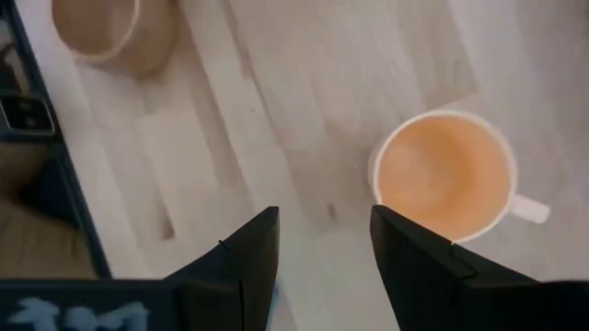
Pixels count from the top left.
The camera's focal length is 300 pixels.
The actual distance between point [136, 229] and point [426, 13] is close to 36.0 cm.
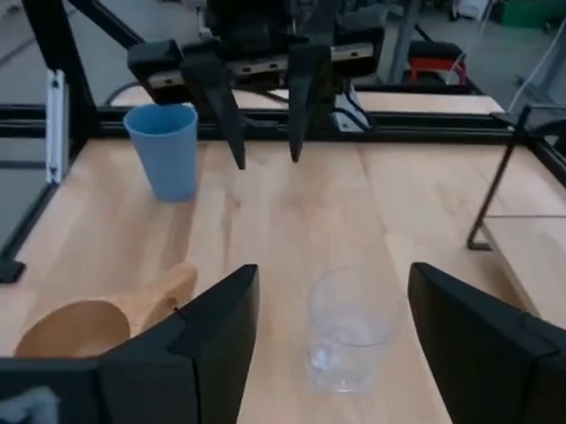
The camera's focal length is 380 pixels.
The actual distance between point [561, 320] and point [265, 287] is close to 27.6 cm.
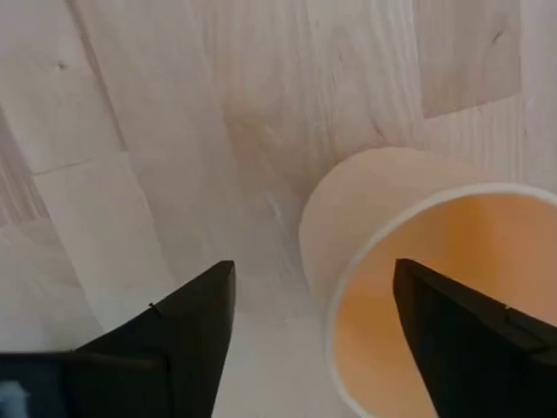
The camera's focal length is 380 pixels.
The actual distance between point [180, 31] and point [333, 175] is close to 9.1 cm.
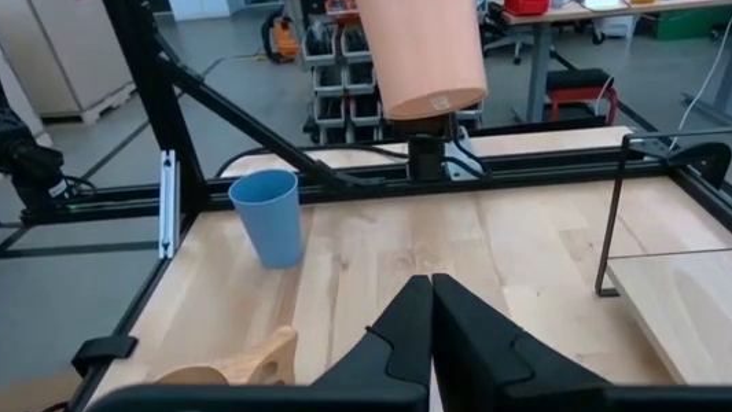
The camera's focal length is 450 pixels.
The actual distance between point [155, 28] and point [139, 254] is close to 179.4 cm.
